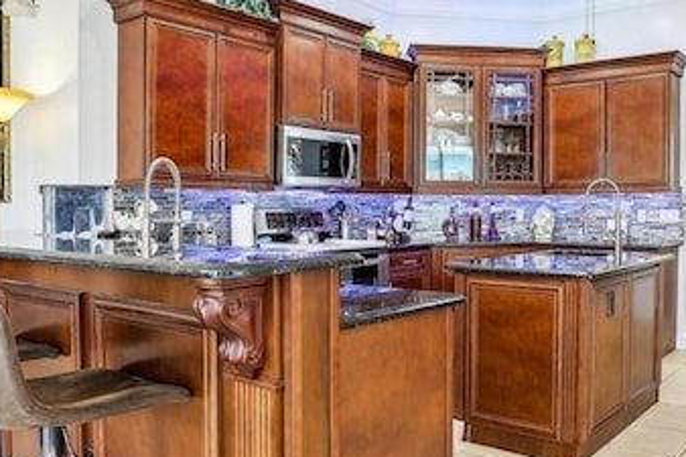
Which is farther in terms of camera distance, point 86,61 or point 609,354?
point 86,61

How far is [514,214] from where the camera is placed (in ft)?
19.8

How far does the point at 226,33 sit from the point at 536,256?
2.37 meters

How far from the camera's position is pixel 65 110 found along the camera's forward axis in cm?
400

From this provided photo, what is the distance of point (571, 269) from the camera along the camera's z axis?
10.2ft

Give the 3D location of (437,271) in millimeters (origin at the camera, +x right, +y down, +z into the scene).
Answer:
(777, 339, 5202)

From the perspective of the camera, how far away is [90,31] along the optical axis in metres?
3.94

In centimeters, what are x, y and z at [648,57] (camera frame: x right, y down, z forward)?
(247, -138, 494)

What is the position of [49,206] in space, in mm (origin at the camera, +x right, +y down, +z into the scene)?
(-1667, -138, 4070)

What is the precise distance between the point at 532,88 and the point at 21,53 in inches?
153

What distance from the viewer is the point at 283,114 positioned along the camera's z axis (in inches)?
176

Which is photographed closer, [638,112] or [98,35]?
[98,35]

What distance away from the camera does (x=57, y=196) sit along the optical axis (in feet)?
13.2

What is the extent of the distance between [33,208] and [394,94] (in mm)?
2822

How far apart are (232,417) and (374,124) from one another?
3.86m

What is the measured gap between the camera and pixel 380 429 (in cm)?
192

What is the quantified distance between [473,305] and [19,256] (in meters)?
2.08

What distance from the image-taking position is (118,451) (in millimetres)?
2161

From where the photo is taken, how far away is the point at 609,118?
5236mm

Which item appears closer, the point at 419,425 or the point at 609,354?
the point at 419,425

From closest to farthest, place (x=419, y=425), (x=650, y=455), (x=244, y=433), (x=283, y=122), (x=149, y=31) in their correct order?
(x=244, y=433) → (x=419, y=425) → (x=650, y=455) → (x=149, y=31) → (x=283, y=122)

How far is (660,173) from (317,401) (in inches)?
168

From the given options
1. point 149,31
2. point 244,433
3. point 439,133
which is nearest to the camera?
point 244,433
